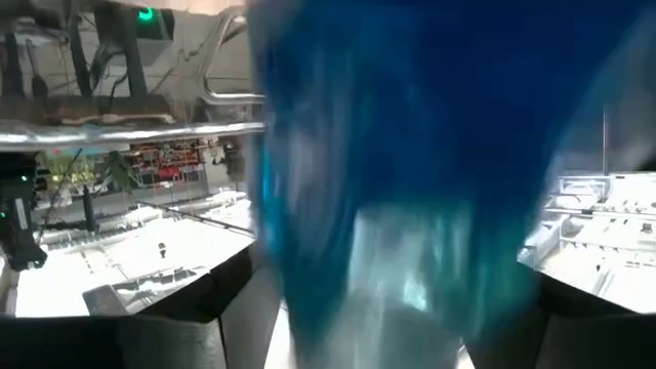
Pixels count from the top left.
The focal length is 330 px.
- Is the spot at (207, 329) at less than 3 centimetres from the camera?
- Nope.
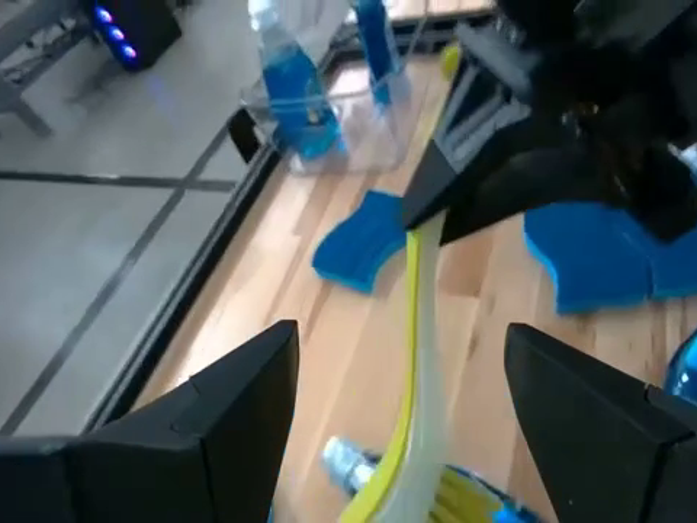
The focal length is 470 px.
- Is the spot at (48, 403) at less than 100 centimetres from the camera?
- Nope.
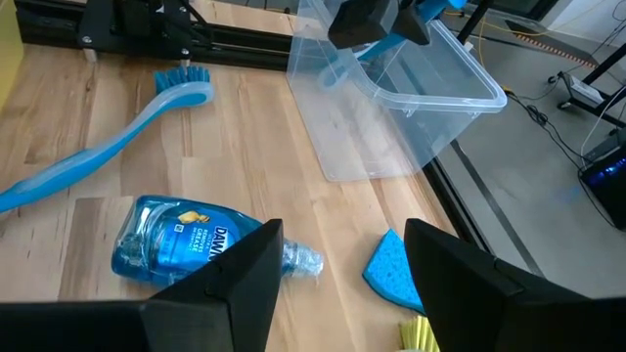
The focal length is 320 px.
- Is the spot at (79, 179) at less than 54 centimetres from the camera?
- Yep.
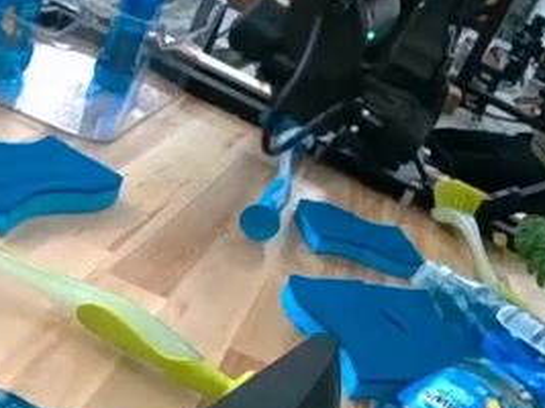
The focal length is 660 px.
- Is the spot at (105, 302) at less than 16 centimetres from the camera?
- Nope.
